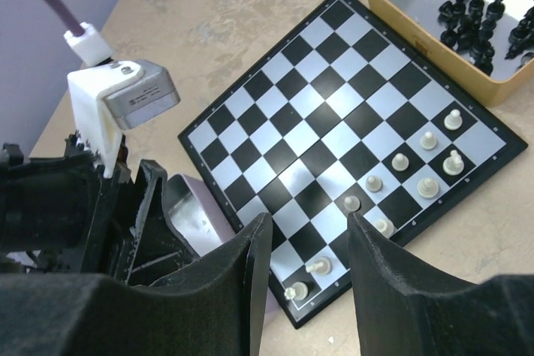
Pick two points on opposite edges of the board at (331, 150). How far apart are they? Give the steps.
Physical size: about 27.6 cm
Opposite edges: (234, 229), (434, 67)
Apparent size = sqrt((434 - 234)^2 + (229 - 67)^2) = 257 px
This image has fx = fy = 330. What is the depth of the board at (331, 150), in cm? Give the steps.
Depth = focal length * physical size / apparent size = 330 * 27.6 / 257 = 35.4 cm
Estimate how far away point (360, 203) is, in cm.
32.8
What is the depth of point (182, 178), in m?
0.364
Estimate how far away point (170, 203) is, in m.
0.409
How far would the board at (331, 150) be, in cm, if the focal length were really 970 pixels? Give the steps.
Depth = focal length * physical size / apparent size = 970 * 27.6 / 257 = 104.2 cm
